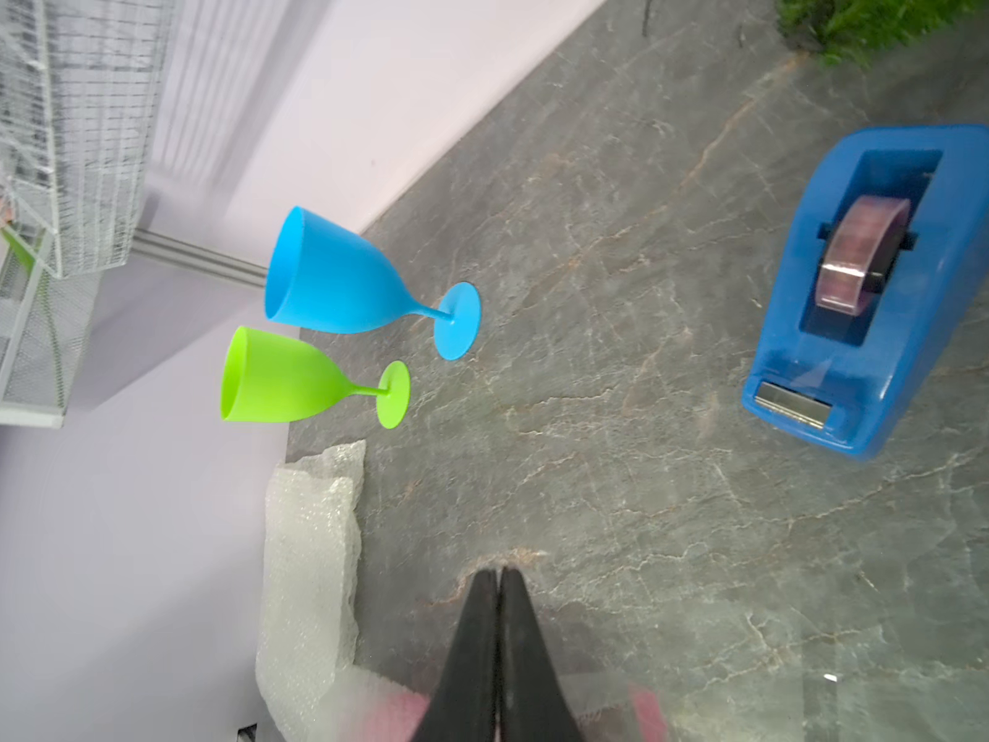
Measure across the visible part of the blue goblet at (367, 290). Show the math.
Real size ≈ 18.5 cm
Edges: (271, 258), (478, 327)
Size in the image = √((478 - 271)² + (327 - 258)²) = 218 px
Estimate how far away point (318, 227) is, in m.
0.302
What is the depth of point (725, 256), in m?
0.238
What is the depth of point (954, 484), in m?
0.160
